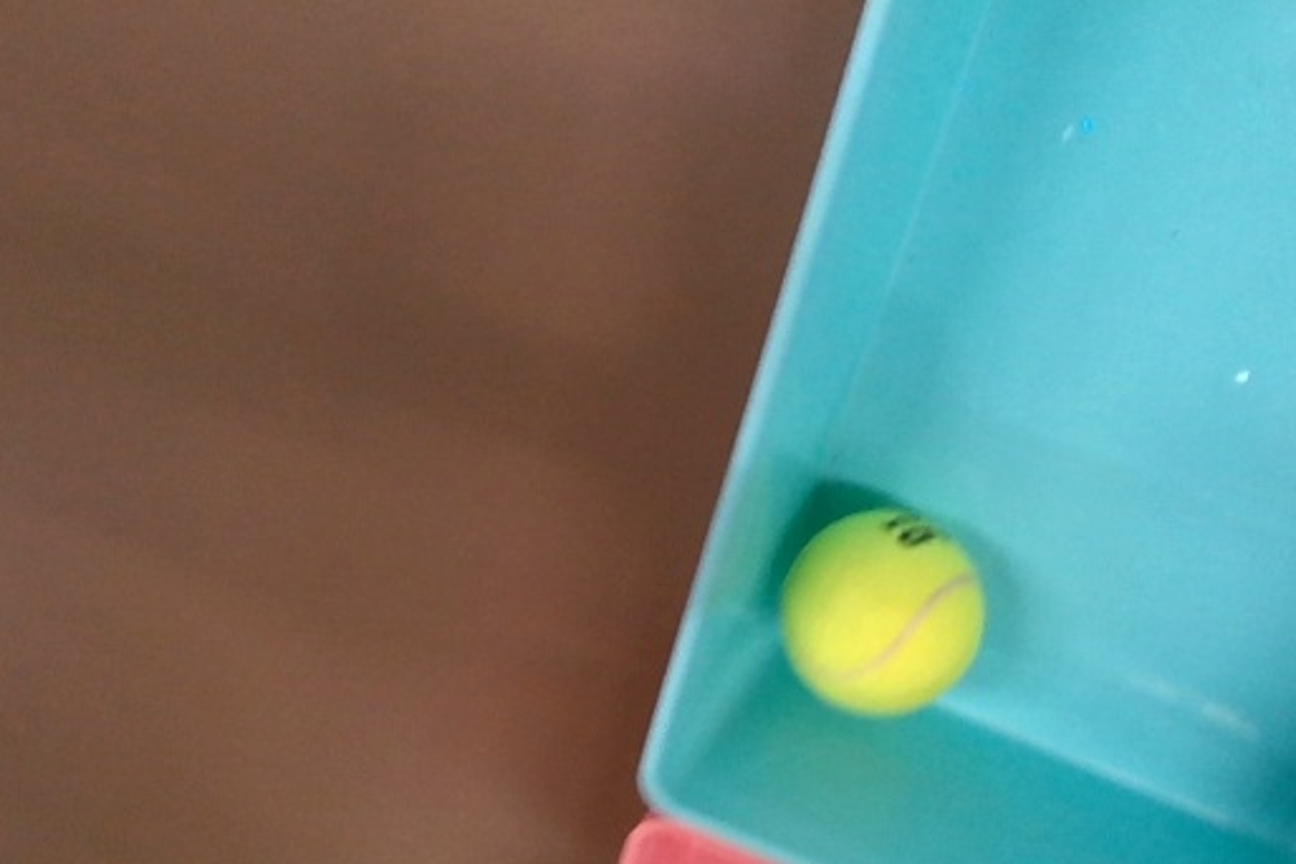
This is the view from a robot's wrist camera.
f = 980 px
Say the depth of the blue bin at [1191, 289]. Reply in plain English. Relative to the camera, the blue bin at [1191, 289] sits at a depth of 29 centimetres.
Determine whether the yellow-green tennis ball at [882, 607] is wider than 10 centimetres. Return a boolean. False
How much distance separates the camera from the yellow-green tennis ball at [882, 607]? Reply in plain English. From the viewpoint of this photo, the yellow-green tennis ball at [882, 607] is 29 centimetres away.
